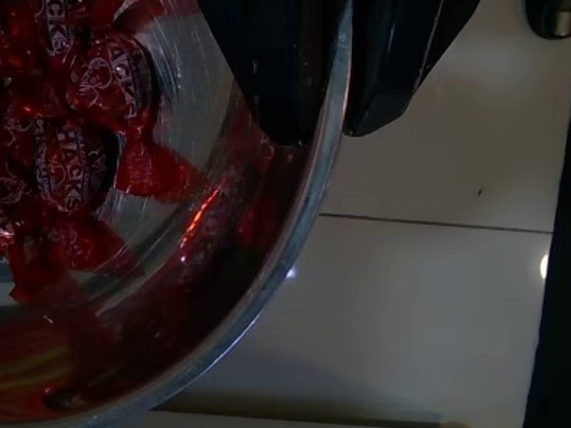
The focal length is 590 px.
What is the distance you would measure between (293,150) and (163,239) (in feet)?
0.175

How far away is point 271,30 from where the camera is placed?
0.072 m

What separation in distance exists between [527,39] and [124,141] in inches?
22.25

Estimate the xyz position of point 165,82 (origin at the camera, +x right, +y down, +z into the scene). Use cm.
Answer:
(-2.9, -3.2, 13.8)

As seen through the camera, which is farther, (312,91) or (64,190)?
(64,190)

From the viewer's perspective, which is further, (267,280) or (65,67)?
(65,67)

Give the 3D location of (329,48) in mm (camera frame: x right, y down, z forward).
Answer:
(6, -23, 79)

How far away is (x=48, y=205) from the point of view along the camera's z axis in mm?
146

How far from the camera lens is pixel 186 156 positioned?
0.142 metres

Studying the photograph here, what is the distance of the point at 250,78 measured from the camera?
0.079m

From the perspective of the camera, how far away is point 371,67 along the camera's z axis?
79 millimetres

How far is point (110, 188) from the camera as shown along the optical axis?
0.145 m

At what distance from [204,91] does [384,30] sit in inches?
2.78

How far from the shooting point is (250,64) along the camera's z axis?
7.6 centimetres

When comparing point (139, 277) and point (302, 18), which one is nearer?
point (302, 18)

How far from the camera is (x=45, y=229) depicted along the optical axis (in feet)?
0.485

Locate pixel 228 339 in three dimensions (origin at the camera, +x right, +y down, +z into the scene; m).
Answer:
(-0.010, 0.022, 0.104)

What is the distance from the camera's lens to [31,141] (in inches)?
6.17

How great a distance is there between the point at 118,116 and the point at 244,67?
0.085 metres

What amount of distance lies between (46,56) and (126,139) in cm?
3.4

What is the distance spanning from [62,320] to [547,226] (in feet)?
1.917
